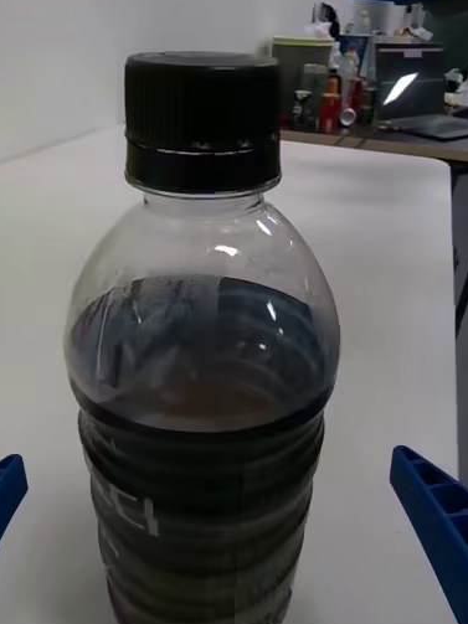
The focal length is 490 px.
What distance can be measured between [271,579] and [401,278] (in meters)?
0.351

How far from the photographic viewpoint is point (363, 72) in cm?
169.1

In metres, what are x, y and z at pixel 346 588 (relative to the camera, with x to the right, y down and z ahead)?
(0.045, 0.110, 0.191)

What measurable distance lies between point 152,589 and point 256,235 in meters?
0.104

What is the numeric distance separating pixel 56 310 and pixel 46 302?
0.059ft

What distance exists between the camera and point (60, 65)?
29.80 inches

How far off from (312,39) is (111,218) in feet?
4.488

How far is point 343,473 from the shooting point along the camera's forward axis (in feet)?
0.799

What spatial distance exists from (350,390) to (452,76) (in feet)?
7.628

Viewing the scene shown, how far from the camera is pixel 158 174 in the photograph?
0.305ft

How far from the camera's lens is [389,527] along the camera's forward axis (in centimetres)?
21.7

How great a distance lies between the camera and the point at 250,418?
0.334 ft

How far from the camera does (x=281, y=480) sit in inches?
4.55

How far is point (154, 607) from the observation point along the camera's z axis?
0.139 metres

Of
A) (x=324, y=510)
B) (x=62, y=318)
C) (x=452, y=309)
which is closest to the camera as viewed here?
(x=324, y=510)

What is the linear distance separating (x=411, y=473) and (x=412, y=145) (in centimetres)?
154.3

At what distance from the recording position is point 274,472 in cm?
11.3

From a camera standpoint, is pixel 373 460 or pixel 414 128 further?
pixel 414 128

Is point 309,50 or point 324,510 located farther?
point 309,50

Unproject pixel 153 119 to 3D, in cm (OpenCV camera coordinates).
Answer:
(-1.5, -3.5, 8.8)

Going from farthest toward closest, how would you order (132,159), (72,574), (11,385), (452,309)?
(452,309) → (11,385) → (72,574) → (132,159)

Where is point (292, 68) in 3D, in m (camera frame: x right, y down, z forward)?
(0.187, -0.783, 1.598)

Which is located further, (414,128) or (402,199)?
(414,128)
